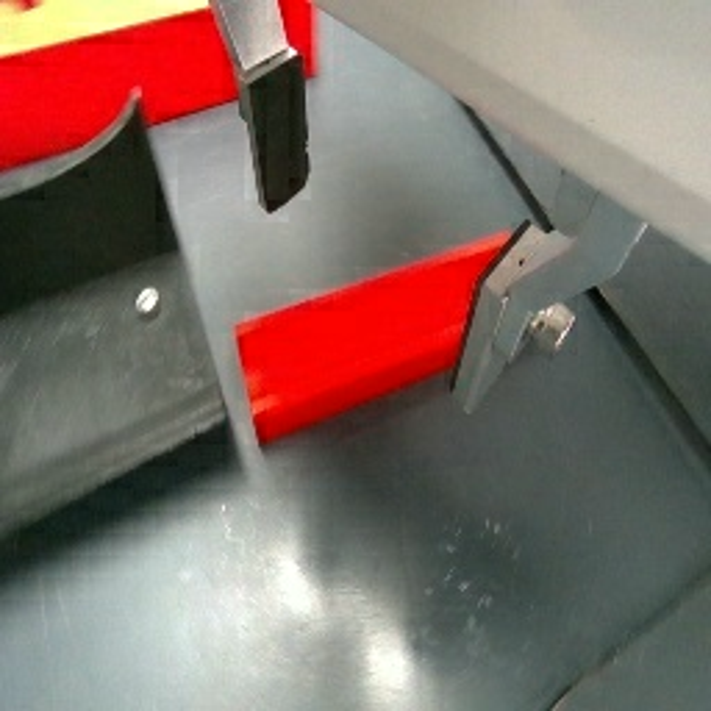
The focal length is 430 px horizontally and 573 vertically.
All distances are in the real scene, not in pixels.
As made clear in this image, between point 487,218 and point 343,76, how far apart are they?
139mm

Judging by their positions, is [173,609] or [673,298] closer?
[173,609]

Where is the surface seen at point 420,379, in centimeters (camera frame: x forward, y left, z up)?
(21.7, -3.7, -0.9)

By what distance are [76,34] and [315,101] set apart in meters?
0.14

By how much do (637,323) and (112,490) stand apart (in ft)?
0.87

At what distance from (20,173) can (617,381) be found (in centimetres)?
35.8

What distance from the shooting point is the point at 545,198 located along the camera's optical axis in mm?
263

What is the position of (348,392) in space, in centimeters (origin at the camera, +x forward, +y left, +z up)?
(20.0, 0.0, -1.3)

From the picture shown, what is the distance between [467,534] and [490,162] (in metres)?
0.19

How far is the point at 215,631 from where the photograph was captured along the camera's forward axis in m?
0.17

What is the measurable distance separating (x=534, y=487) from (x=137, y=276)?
0.703 ft

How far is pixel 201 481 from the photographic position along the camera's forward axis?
7.60 inches

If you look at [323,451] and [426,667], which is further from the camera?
[323,451]

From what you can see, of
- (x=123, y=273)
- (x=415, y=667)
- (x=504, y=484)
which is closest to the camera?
(x=415, y=667)

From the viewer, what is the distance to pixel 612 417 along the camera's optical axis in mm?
216

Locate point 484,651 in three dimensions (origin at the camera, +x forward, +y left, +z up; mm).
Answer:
(171, -54, -88)

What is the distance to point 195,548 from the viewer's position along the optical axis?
18.1 centimetres

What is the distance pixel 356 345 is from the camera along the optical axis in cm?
21.0

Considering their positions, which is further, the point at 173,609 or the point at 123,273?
the point at 123,273

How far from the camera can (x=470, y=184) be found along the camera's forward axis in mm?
281

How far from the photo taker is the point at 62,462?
184 millimetres

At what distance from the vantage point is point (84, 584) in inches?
6.82

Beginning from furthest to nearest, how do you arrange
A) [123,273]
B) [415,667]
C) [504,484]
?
[123,273] > [504,484] > [415,667]
